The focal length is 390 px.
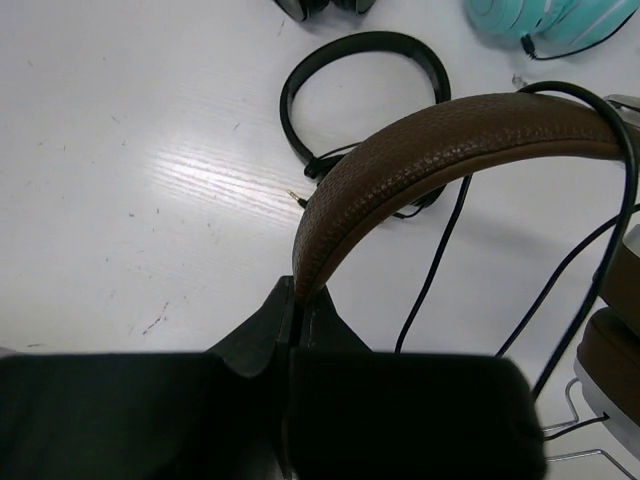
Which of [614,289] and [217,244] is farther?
[217,244]

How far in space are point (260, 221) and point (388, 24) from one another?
222 mm

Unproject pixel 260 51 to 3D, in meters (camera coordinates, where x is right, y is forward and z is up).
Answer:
(-0.056, 0.368, 0.181)

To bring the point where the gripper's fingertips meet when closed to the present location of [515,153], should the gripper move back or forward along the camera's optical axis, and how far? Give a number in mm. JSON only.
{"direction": "back", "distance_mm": 59}

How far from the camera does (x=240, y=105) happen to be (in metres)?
0.370

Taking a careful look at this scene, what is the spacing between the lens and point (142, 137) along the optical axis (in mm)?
371

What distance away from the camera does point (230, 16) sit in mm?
367

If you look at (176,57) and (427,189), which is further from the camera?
(176,57)

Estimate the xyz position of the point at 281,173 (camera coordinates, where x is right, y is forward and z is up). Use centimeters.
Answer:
(-3.7, 37.3, 6.6)

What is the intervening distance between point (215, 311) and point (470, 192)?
0.270 metres

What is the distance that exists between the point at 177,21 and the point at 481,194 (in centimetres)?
33.2

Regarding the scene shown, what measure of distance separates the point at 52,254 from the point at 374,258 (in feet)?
1.019

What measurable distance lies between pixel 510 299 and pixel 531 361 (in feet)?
0.215

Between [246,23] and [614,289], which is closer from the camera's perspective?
[614,289]

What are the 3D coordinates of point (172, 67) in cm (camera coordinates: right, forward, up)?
(-13.9, 36.9, 16.6)

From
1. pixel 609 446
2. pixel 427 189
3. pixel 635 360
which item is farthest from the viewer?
pixel 609 446

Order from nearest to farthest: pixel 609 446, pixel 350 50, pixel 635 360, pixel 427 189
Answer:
pixel 427 189 → pixel 635 360 → pixel 350 50 → pixel 609 446

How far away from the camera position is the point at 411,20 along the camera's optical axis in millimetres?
368

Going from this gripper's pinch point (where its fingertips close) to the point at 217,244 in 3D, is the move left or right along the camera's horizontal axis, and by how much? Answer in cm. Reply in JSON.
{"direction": "left", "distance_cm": 9.2}

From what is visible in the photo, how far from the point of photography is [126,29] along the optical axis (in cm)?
36.7

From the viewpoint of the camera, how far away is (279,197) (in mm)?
374

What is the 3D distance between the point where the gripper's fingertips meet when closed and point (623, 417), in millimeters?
145

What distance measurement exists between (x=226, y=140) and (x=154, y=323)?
190 mm

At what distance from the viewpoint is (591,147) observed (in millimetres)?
92

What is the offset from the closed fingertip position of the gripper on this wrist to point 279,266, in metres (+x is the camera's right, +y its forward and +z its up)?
(-0.033, 0.228, -0.005)

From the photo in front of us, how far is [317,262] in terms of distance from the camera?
0.106 metres

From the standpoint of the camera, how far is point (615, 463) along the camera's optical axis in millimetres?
385
